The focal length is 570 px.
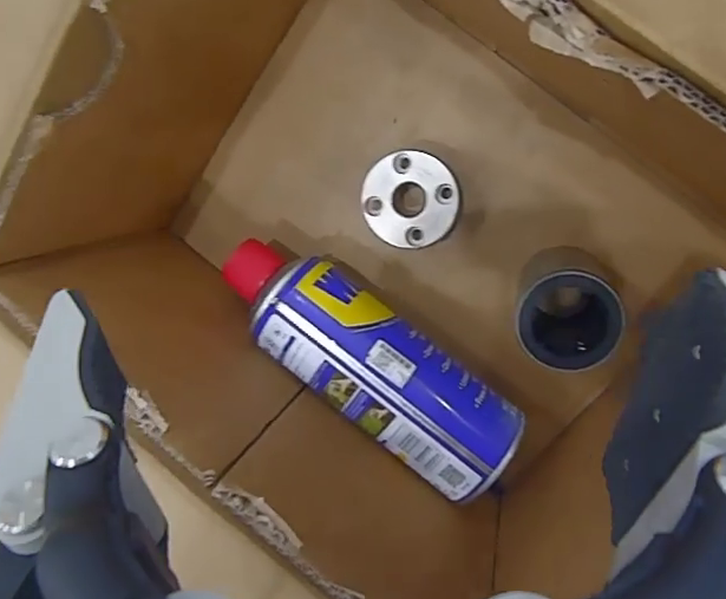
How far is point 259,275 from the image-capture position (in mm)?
372

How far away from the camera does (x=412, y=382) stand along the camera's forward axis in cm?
33.8

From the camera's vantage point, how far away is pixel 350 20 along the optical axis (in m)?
0.345

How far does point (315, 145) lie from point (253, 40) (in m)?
0.075

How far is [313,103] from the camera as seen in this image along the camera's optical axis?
0.363 m

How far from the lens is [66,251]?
328 mm

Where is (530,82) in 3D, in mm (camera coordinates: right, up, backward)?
(97, 130, -328)

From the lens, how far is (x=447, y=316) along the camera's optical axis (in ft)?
1.236

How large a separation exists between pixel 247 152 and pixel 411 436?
21.5 cm

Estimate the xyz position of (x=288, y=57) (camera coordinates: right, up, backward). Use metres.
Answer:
(-0.052, 0.157, -0.359)

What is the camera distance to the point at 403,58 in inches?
13.50

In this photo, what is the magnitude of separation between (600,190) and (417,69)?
13.5 centimetres

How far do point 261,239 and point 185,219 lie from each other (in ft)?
0.195

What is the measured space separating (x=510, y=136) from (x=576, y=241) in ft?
0.253

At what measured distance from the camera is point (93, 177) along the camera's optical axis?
0.989ft

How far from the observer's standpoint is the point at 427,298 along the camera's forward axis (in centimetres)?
37.8

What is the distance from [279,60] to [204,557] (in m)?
0.290

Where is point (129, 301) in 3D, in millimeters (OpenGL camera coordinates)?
(-138, -1, -328)
